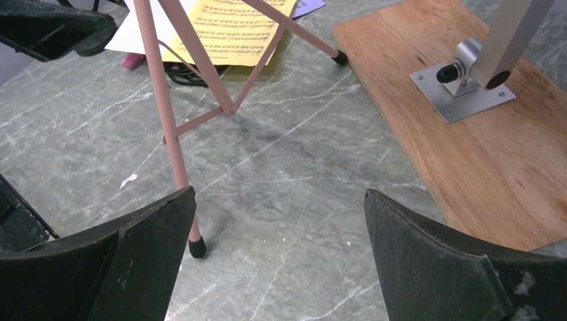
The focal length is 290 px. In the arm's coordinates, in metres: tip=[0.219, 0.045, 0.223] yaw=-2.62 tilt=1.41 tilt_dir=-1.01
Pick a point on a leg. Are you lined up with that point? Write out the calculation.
Leg: at (197, 249)
Going straight down, the gripper lands at: (322, 270)
Offset right in the image: about -0.152 m
Offset up in the image: about 0.026 m
Image right, in the arm's axes = (cos(yaw), sin(yaw)) = (cos(-2.62), sin(-2.62)) = (-0.867, -0.498)
Image up, in the arm's axes = (-sin(yaw), cos(yaw)) = (0.498, -0.867)
Move = offset right * image right + offset up * image up = -0.152 * (-0.867, -0.498) + 0.026 * (0.498, -0.867) = (0.145, 0.053) m
Goal = tip + move = (0.219, 0.045) + (0.145, 0.053) = (0.364, 0.098) m
Distance to move = sqrt(0.145^2 + 0.053^2) = 0.154 m
Lined up (within 0.02 m)? 0.154 >= 0.02, so no
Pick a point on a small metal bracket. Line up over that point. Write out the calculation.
Small metal bracket: at (461, 106)
Going straight down, the gripper lands at: (322, 270)
Offset right in the image: about 0.200 m
Offset up in the image: about 0.200 m
Image right, in the arm's axes = (cos(yaw), sin(yaw)) = (cos(-2.62), sin(-2.62)) = (-0.867, -0.498)
Image up, in the arm's axes = (-sin(yaw), cos(yaw)) = (0.498, -0.867)
Move = offset right * image right + offset up * image up = 0.200 * (-0.867, -0.498) + 0.200 * (0.498, -0.867) = (-0.074, -0.273) m
Goal = tip + move = (0.219, 0.045) + (-0.074, -0.273) = (0.145, -0.228) m
Distance to move = sqrt((-0.074)^2 + (-0.273)^2) = 0.283 m
Lined up already (within 0.02 m)? 0.283 >= 0.02, so no
